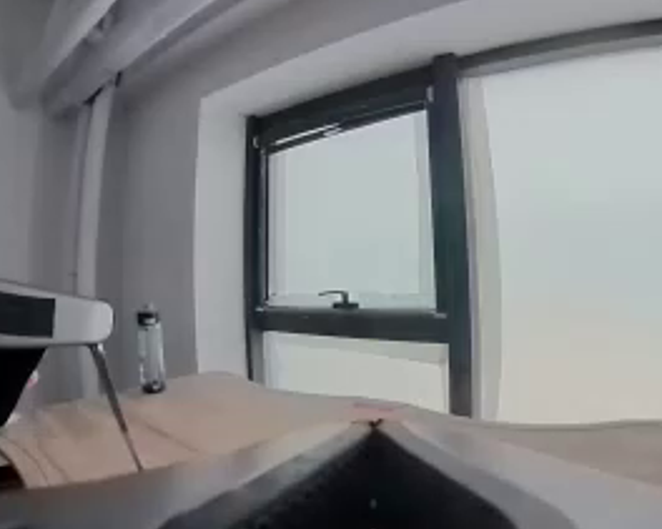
depth of the point at (467, 16) 35.2 in
Can you tell how far the point at (181, 226) is from the camera? 58.5 in
depth check: the point at (545, 450) beyond the point at (485, 16)? Answer yes or no. no
Which has the lower depth value, the point at (224, 359) or the point at (480, 199)? the point at (480, 199)
Distance of the point at (497, 264) from the lens? 44.2 in
Distance between the point at (467, 16) and the point at (480, 199) please 22.2 in
